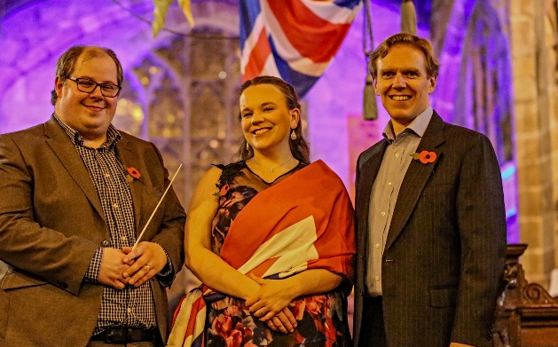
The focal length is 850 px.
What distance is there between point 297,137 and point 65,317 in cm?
98

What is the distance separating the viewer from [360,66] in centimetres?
971

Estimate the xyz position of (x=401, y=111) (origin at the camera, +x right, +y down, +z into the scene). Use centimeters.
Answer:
(39, -20, 273)

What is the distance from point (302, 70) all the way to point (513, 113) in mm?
1988

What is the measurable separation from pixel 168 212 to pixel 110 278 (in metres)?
0.42

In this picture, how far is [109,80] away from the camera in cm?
282

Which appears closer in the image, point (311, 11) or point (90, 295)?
point (90, 295)

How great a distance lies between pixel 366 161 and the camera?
9.53ft

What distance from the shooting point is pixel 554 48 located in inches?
258

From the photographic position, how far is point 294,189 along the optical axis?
2760 millimetres

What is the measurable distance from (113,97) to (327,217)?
0.82 metres

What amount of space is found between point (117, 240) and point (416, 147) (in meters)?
1.00

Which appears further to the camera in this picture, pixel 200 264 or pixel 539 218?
pixel 539 218

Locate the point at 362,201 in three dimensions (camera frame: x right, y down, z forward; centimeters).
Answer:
(27, 9, 279)

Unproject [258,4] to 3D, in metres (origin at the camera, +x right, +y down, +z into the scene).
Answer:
(-0.14, -1.18, 5.96)

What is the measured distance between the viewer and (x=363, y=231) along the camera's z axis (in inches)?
108

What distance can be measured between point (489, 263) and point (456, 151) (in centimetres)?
36

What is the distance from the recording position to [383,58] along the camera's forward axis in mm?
2764

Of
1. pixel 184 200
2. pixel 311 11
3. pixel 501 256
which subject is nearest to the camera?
pixel 501 256

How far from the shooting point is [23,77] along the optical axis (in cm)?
953

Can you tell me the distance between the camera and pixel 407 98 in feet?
8.95

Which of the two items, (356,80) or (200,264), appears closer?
(200,264)

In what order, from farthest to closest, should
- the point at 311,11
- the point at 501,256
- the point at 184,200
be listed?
1. the point at 184,200
2. the point at 311,11
3. the point at 501,256
